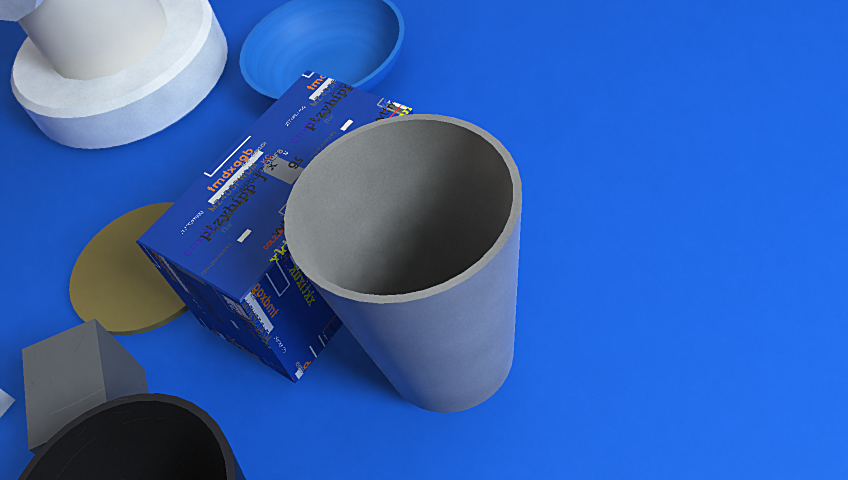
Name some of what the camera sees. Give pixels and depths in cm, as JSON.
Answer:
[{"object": "cup", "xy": [415, 237], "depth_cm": 34.7}]

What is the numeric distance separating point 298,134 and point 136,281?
13.2 centimetres

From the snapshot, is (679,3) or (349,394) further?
(679,3)

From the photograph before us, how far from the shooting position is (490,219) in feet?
1.046

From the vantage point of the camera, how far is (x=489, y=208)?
31.4 cm

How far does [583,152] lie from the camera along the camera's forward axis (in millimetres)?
424

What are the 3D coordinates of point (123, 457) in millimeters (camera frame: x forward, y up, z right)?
(307, -85, -117)

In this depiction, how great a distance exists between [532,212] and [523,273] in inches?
1.50

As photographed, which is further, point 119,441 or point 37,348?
point 37,348

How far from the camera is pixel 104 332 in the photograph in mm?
358

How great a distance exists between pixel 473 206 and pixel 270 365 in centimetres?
12.9

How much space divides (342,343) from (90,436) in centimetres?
12.3

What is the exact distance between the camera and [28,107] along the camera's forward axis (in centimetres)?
48.4

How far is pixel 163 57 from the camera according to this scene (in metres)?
0.485

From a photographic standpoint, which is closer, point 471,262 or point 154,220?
point 471,262

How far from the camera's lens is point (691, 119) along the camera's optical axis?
0.425 meters

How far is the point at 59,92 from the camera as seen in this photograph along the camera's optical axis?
0.482 meters

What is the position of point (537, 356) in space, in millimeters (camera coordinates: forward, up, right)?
(357, -53, 51)
